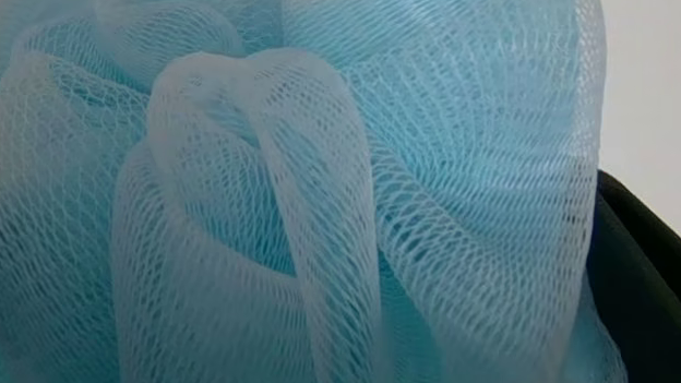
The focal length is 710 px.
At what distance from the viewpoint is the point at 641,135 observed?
23.8cm

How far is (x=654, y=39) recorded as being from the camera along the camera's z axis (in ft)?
0.786

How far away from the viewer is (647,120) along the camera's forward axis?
0.785ft

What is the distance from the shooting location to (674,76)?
242 mm

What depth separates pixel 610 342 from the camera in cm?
11.0

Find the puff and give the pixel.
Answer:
(267, 251)

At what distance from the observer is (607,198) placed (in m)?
0.121
